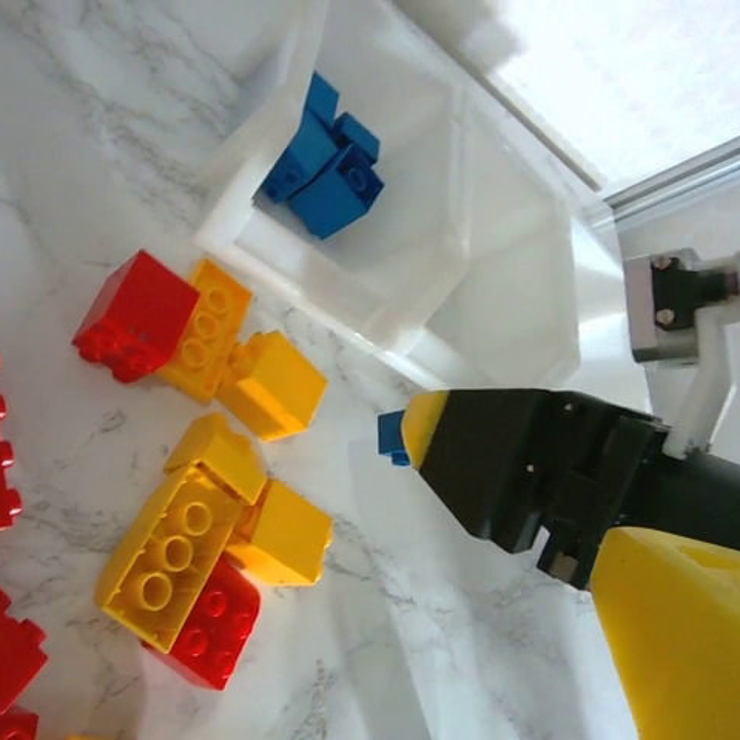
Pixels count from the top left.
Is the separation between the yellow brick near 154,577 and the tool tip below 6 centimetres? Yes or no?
no
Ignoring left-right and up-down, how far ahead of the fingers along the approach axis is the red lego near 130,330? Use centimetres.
13.9 centimetres along the approach axis.
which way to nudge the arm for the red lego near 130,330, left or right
Left, as far as I can tell.
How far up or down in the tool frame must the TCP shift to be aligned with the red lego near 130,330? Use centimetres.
The TCP, moving up or down in the gripper frame to center on the red lego near 130,330, needs to go 2.9 centimetres down.
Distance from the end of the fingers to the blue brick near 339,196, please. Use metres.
The fingertips are 0.273 metres from the blue brick near 339,196.
